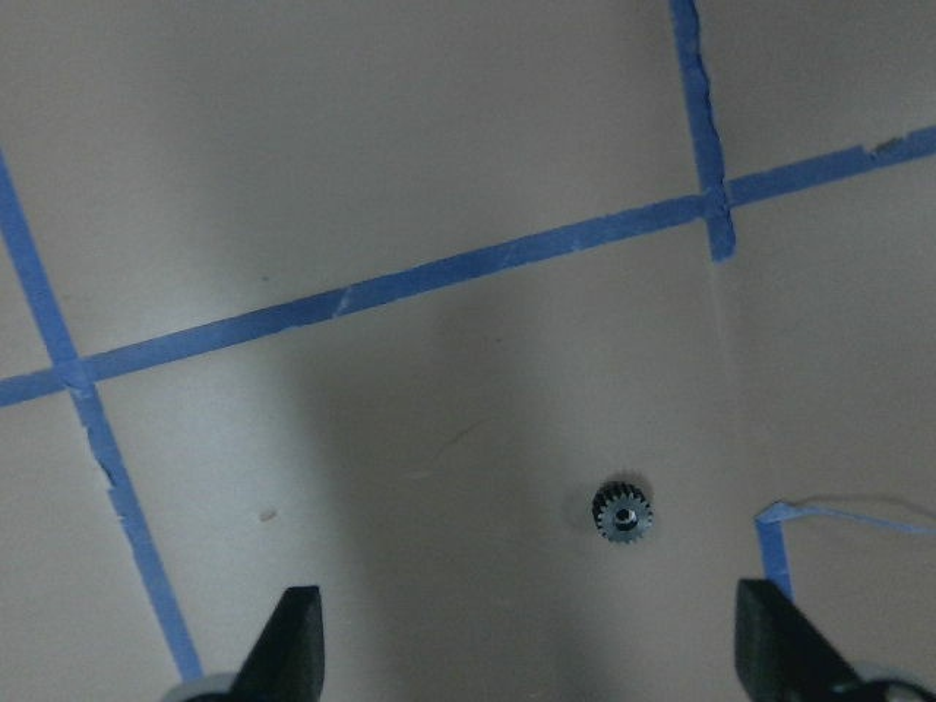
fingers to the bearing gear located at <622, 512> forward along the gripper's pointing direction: 10.2 cm
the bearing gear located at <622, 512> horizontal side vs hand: Right
